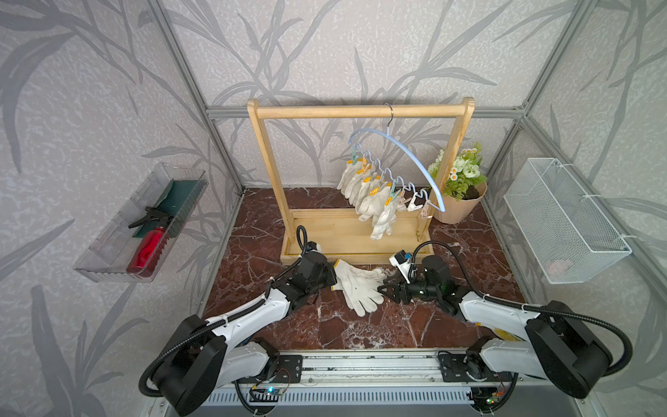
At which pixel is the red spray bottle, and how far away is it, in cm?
(144, 260), 57.1 cm
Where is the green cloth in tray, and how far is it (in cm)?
(174, 202), 73.8 cm
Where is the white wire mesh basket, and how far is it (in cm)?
(574, 243), 62.9 cm
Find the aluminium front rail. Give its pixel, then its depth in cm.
(337, 385), 73.0 cm
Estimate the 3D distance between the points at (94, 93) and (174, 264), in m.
0.516
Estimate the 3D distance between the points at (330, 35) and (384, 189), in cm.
50.0
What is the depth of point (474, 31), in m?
0.784
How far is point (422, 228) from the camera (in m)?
0.961
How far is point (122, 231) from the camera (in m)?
0.637
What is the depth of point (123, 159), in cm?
64.0
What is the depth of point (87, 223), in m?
0.555
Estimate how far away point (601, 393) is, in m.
0.710
